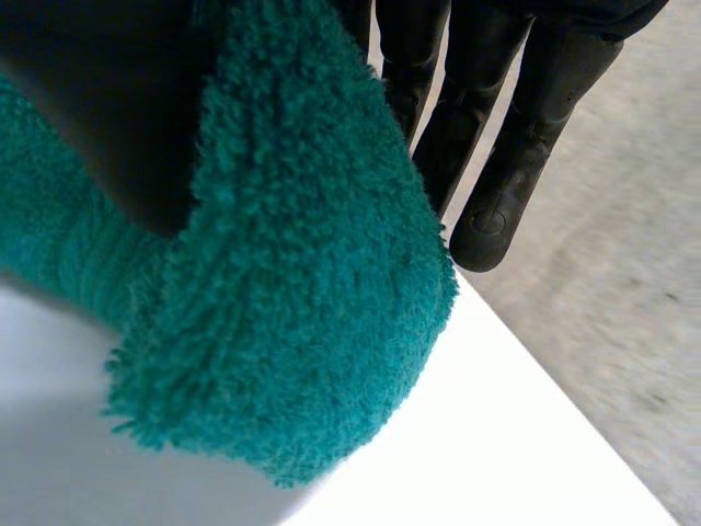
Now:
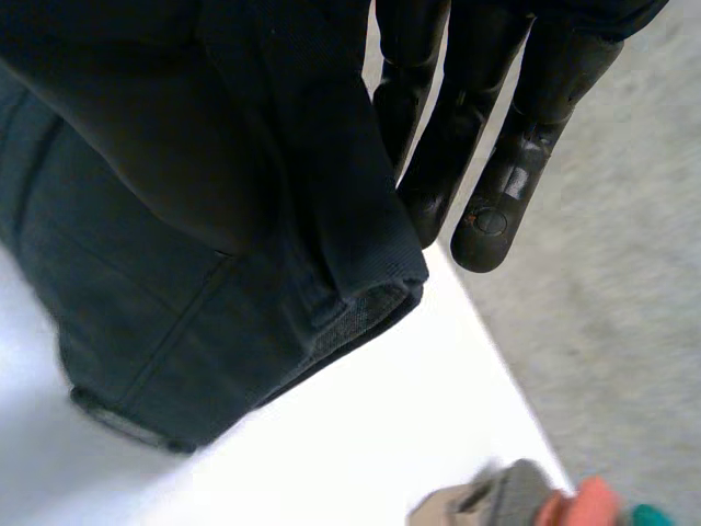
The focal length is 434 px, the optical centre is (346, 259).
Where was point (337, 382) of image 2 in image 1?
out of view
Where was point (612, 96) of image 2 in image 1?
out of view
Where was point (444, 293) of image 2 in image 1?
[619, 456]
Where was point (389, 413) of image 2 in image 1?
out of view
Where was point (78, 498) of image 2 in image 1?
out of view
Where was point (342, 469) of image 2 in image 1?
out of view
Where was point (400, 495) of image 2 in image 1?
out of view
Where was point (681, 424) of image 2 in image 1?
out of view
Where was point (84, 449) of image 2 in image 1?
out of view
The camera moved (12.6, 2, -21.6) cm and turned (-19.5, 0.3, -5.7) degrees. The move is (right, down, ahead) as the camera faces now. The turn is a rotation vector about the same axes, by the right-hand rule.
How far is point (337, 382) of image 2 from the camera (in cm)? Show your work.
In image 1: out of view, so can't triangulate
Estimated depth ~ 44.8 cm
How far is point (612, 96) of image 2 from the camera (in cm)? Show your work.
In image 1: out of view, so can't triangulate
Estimated depth ~ 60.5 cm
